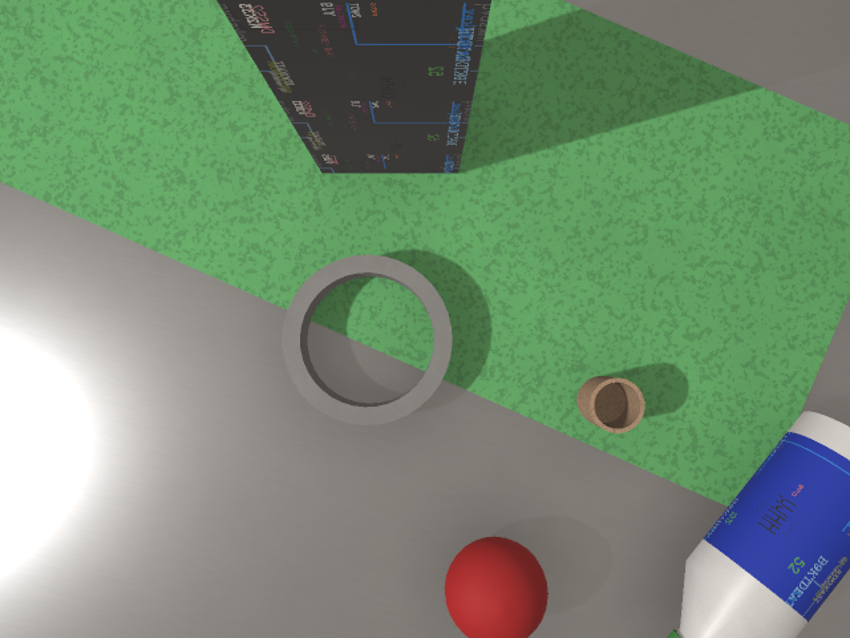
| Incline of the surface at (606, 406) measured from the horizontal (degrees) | 0 |
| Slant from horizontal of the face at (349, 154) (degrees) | 90 |
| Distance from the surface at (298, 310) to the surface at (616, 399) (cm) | 19.2 |
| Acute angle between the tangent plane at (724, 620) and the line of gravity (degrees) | 50 |
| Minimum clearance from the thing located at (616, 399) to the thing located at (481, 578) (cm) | 7.9 |
